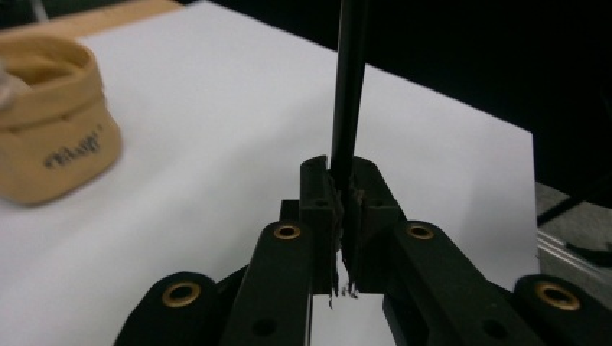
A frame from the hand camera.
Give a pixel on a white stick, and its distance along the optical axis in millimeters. I can't answer that: there isn't a white stick in the photo.
Which sits closer to the camera, the thin black stick at x=348, y=108 or the surface at x=240, y=71, in this frame? Closer: the thin black stick at x=348, y=108
